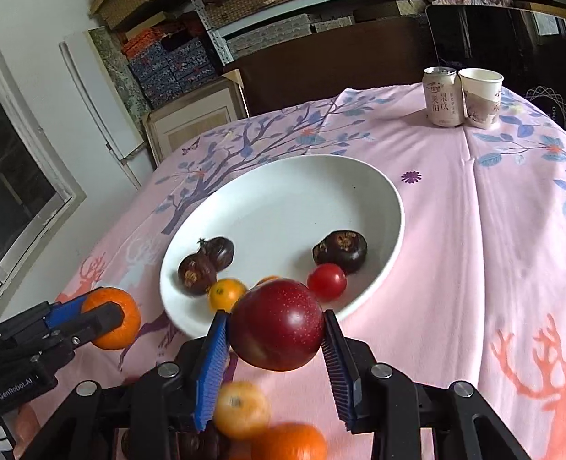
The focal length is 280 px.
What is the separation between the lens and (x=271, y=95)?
47.20 inches

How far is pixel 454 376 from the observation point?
14.4 cm

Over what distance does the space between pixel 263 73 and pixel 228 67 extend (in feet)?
0.598

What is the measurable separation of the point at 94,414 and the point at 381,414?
7.7 centimetres

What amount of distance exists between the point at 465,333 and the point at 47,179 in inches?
63.56

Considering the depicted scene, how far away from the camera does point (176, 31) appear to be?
128.2 centimetres

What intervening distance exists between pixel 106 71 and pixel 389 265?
173.3 cm

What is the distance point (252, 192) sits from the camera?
1.211ft

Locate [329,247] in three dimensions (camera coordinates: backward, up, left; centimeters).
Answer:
(-23.5, -1.4, -3.9)

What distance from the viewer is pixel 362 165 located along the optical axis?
303 mm

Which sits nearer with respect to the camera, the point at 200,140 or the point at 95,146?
the point at 200,140

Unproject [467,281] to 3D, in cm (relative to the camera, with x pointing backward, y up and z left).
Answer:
(-19.2, -3.9, -15.0)

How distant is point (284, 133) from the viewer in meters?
0.547

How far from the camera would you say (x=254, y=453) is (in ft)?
0.412

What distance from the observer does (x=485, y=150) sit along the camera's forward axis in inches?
11.67

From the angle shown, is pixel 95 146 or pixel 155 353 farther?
pixel 95 146

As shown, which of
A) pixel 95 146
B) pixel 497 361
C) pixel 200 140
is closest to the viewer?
pixel 497 361

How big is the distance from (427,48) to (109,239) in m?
1.241

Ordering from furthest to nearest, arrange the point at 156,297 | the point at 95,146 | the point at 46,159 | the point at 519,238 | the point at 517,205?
1. the point at 95,146
2. the point at 46,159
3. the point at 156,297
4. the point at 517,205
5. the point at 519,238

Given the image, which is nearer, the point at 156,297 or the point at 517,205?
the point at 517,205

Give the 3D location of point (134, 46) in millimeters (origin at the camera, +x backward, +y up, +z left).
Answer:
(-1223, 1094, 850)

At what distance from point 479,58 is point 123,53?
5.976 ft

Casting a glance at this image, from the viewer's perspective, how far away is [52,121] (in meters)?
0.964
